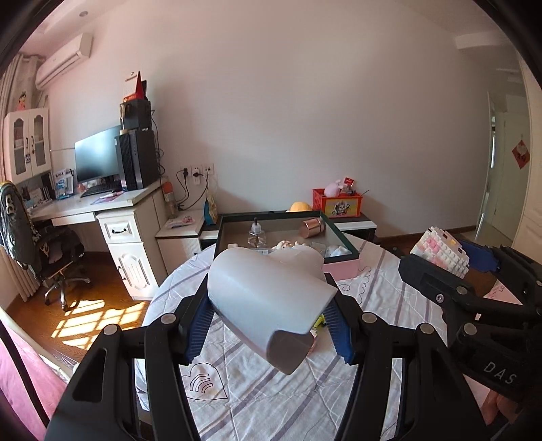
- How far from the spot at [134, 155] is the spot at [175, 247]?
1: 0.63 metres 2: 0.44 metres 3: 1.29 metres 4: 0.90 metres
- 1
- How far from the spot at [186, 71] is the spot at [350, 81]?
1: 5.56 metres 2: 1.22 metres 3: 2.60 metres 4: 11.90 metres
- 2
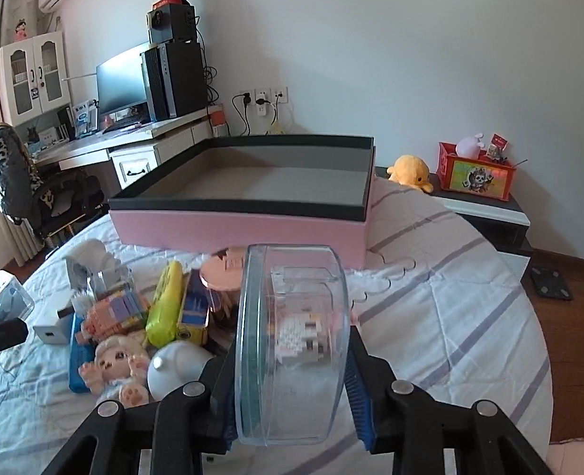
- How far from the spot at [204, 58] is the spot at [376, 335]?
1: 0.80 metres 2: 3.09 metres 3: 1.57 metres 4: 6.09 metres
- 3
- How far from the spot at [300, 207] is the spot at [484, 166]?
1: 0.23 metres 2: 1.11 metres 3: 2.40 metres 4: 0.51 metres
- 2
